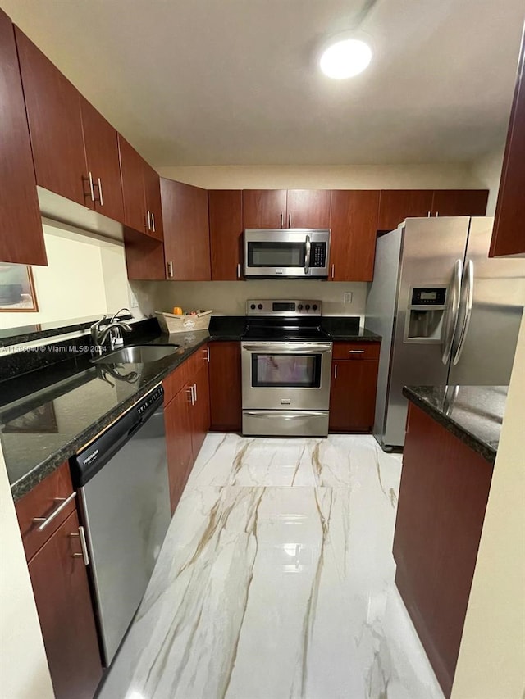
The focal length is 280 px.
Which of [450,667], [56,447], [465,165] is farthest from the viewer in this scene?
[465,165]

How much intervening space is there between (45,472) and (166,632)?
96 cm

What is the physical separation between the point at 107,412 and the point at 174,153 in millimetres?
2452

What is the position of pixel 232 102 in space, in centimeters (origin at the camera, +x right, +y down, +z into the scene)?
(-19, -155, 178)

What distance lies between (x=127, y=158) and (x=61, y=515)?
1.82m

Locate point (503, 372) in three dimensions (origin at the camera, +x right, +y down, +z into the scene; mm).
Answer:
(1899, 181, 2244)

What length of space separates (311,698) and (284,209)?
9.41 ft

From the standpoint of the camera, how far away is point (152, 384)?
1.27m

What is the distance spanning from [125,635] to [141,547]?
1.02 feet

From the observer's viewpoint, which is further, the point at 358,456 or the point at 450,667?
the point at 358,456

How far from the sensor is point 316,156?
2521 millimetres

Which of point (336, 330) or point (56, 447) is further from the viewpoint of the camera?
point (336, 330)

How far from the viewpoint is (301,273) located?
250cm

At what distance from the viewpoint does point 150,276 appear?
7.62 feet

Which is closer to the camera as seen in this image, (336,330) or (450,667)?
(450,667)

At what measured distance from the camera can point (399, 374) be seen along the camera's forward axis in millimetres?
2289

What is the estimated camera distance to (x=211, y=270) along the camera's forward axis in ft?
8.67

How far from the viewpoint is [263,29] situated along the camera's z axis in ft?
4.18

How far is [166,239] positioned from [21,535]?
2.10m

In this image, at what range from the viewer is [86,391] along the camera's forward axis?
3.77ft

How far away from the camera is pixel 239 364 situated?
2.54 meters

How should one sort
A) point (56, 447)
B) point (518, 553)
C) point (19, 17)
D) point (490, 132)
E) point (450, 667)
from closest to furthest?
point (518, 553) < point (56, 447) < point (450, 667) < point (19, 17) < point (490, 132)

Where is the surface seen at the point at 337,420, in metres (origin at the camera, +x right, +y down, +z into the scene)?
(0.69, 0.66, 2.63)
